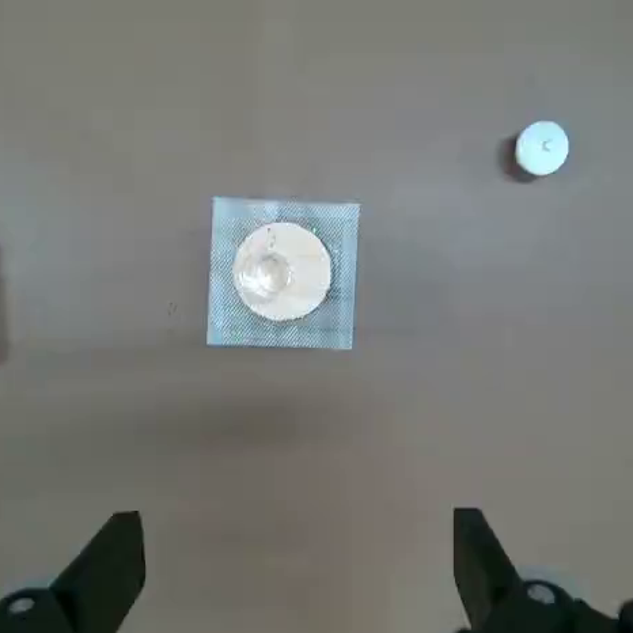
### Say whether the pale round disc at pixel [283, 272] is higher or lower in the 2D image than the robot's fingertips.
Higher.

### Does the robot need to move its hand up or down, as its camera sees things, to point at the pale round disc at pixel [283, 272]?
Up.

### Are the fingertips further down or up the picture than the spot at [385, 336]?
Down.

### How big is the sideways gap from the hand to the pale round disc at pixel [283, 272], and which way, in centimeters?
Left by 3.4cm.

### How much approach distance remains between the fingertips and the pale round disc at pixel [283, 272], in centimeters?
Roughly 29.8cm.

